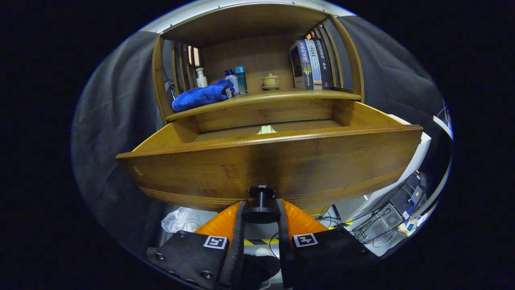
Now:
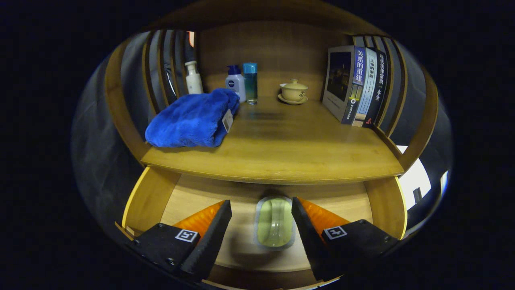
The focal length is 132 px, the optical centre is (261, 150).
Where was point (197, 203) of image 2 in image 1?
hidden
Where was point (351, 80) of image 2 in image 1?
[301, 61]
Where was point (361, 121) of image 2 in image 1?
[320, 85]
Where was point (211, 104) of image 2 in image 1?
[218, 84]
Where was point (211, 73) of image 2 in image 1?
[213, 78]
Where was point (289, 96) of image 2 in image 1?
[268, 83]
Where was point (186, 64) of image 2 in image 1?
[197, 70]
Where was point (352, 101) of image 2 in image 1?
[306, 73]
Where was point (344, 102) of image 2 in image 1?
[302, 76]
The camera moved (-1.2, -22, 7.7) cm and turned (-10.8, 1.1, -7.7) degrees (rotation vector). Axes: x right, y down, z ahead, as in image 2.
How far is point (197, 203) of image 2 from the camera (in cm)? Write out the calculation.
In image 1: hidden, so can't triangulate
Estimated depth ≈ 24.7 cm
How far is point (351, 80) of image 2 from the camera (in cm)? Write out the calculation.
In image 1: (301, 61)
Lens distortion: too large to triangulate
Estimated depth ≈ 20.0 cm
